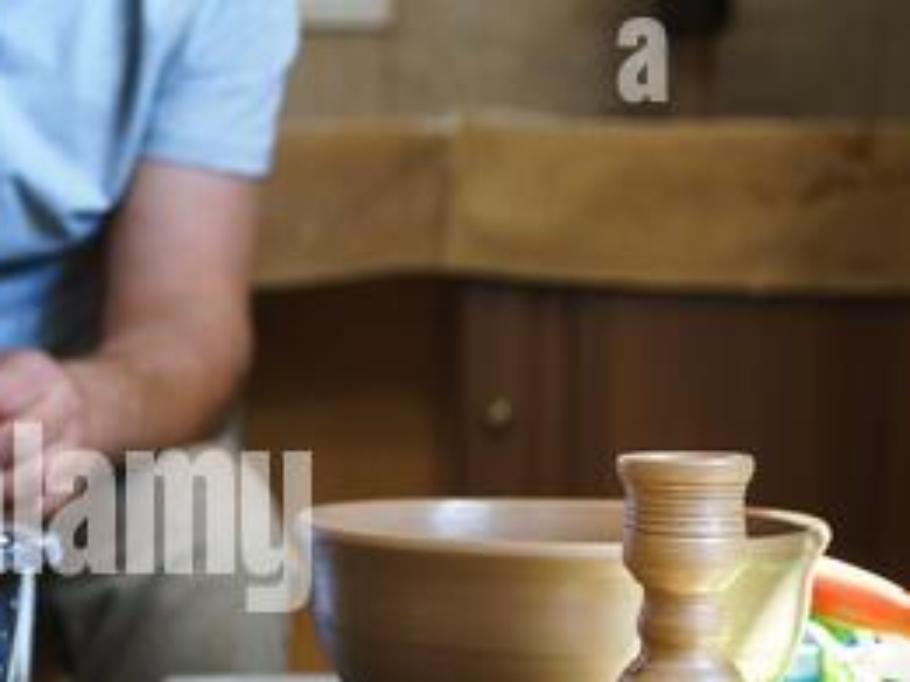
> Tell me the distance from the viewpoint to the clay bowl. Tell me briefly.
That's 1.68m.
